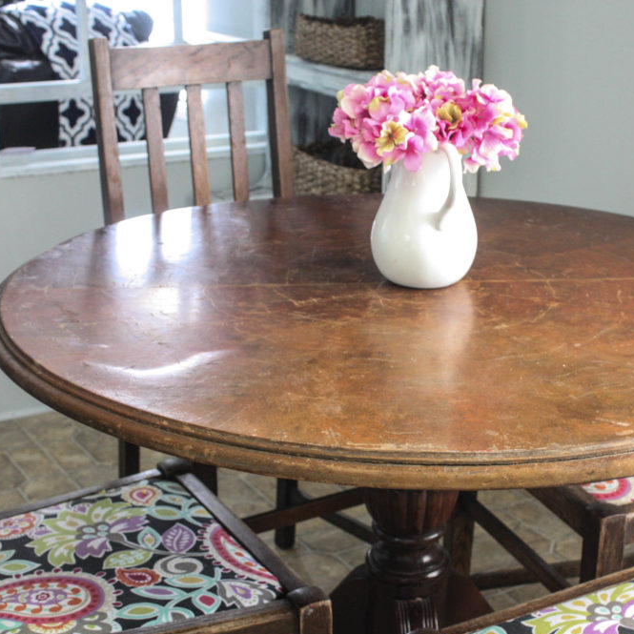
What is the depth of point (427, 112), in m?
1.531
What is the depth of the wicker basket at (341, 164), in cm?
308.4
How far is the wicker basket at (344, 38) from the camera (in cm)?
302.7
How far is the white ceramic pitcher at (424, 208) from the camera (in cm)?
159.2
